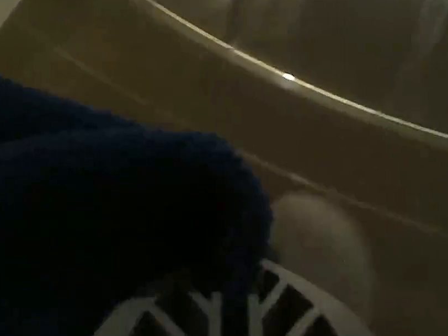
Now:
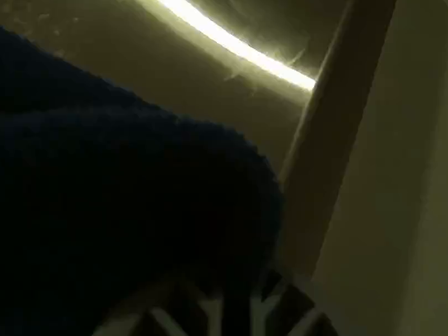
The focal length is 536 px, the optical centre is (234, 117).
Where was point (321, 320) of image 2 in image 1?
on the gripper
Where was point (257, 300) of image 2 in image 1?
on the gripper
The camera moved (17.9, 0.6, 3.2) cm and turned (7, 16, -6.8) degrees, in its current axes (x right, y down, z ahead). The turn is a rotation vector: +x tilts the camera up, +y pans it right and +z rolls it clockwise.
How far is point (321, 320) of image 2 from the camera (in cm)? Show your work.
Match in image 1: it moves with the camera, so can't triangulate
Estimated depth ≈ 9.2 cm
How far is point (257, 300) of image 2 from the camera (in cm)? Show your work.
Match in image 1: it moves with the camera, so can't triangulate
Estimated depth ≈ 9.9 cm
